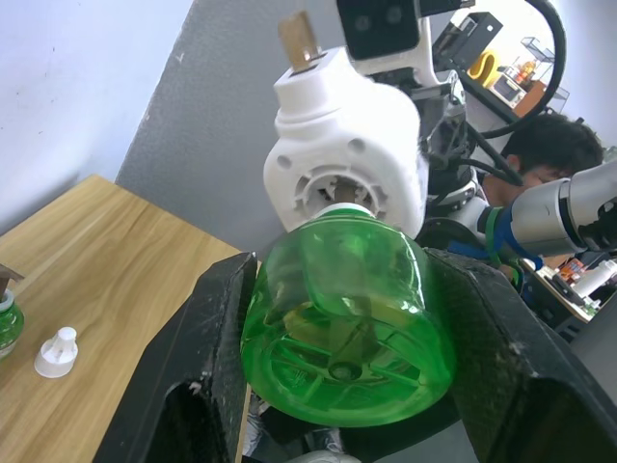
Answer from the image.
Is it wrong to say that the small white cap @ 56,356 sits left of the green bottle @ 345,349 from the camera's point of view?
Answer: no
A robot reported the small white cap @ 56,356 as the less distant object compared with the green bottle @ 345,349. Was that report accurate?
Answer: no
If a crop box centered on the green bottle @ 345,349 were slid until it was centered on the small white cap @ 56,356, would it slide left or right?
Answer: left
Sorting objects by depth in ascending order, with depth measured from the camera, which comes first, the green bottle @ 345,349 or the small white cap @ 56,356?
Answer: the green bottle
